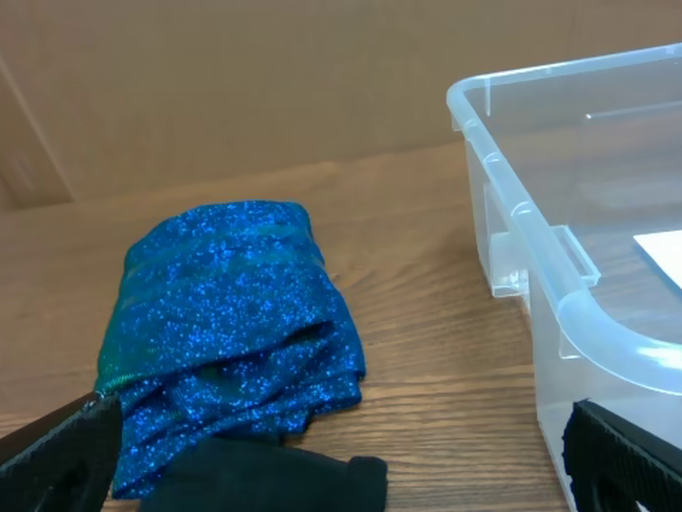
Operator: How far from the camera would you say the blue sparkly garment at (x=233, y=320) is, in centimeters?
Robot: About 28.3 cm
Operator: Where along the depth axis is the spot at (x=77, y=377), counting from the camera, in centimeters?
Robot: About 34.6 cm
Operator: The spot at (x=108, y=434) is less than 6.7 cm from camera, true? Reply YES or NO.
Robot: NO
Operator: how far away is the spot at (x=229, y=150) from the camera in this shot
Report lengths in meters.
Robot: About 0.596 m
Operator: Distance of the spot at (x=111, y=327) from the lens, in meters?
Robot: About 0.321 m
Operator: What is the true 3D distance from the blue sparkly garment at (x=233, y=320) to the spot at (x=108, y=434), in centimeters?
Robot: About 19.2 cm
